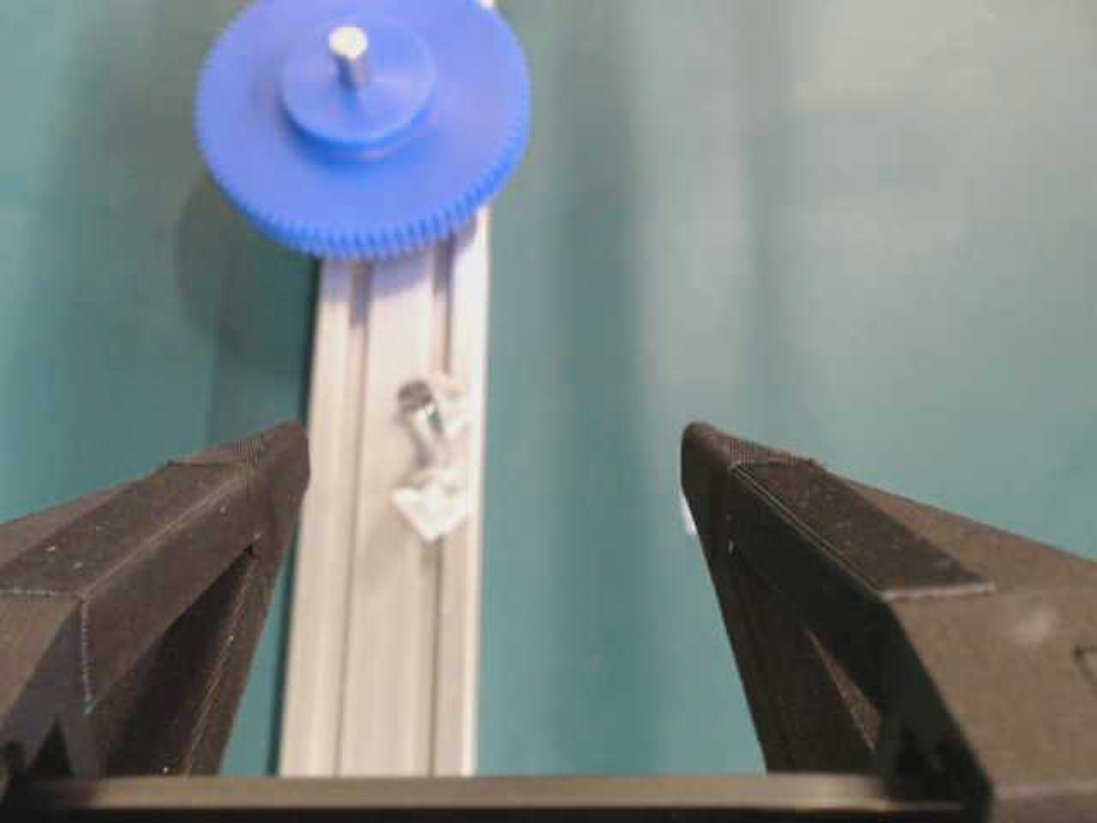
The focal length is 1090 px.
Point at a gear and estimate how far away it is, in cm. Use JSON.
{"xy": [360, 124], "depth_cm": 38.0}
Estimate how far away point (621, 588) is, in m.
0.38
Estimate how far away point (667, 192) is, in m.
0.44
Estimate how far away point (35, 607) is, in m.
0.09
